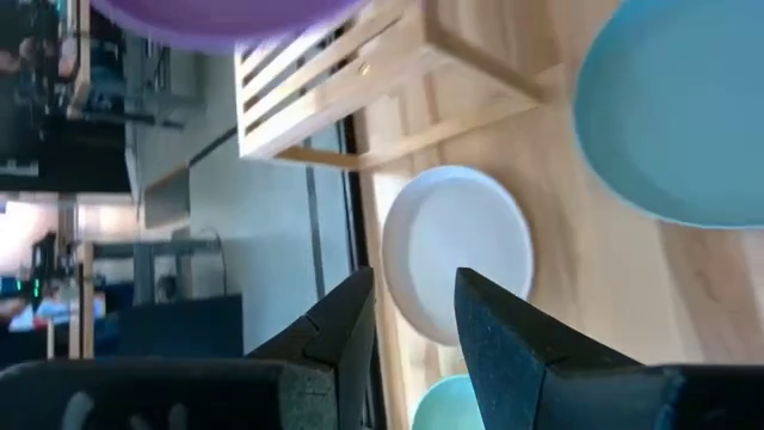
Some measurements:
For the fingers to point straight at the mint green plate seen at x=670, y=105, how much horizontal and vertical travel is needed? 19.6 centimetres right / 3.8 centimetres up
Tell me whether the jaws would still fall short of the mint green plate seen at x=670, y=105 once pushed 26 centimetres along their axis. Write 1 for yes and 0 for no. 0
